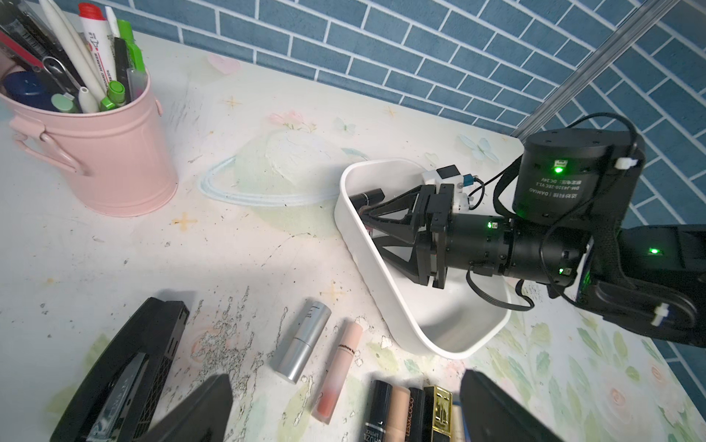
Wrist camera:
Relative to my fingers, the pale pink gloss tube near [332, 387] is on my left.
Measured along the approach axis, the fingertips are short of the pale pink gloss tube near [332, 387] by 0.093 meters.
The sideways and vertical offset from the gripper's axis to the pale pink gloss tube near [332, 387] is 0.013 meters to the left and 0.146 meters down.
